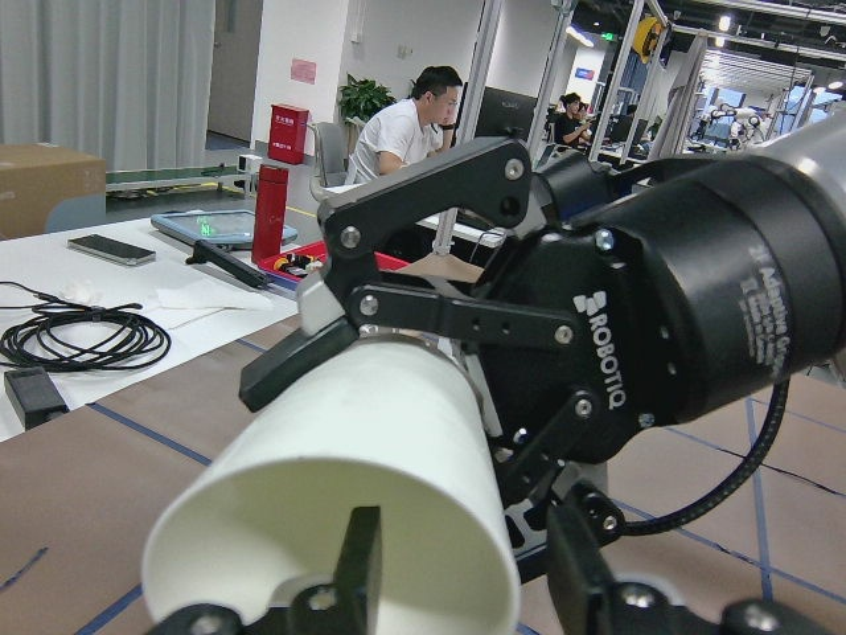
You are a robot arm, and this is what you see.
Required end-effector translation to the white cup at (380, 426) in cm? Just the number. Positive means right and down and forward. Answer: (-2.2, -3.8, -2.6)
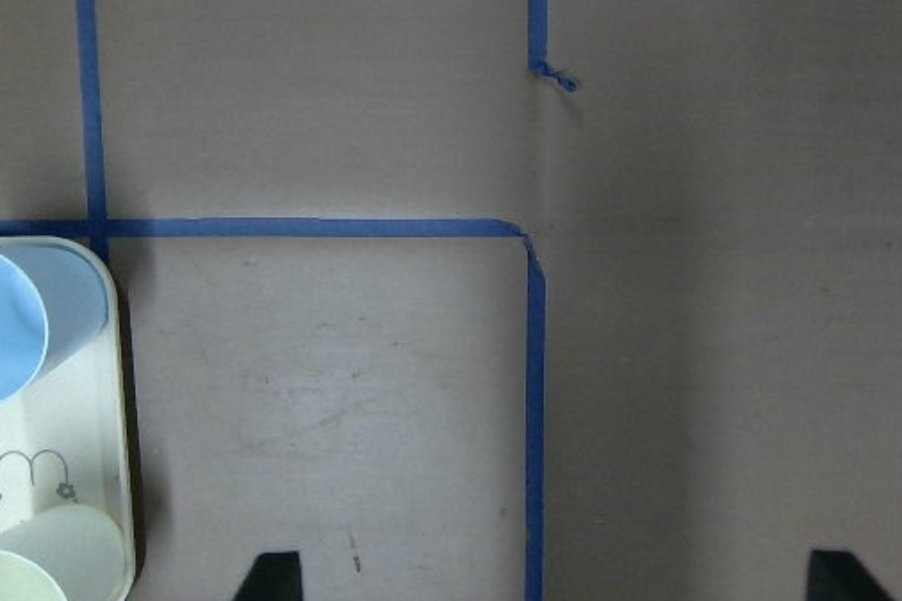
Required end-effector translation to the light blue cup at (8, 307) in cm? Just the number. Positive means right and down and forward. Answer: (-28.3, -0.4, 29.2)
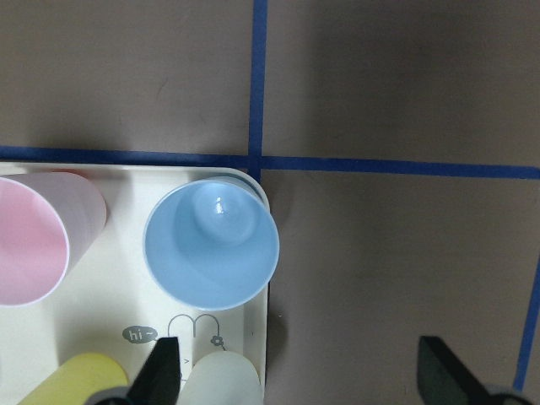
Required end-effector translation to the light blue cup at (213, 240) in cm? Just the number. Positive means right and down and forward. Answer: (-6.0, -1.2, 14.7)
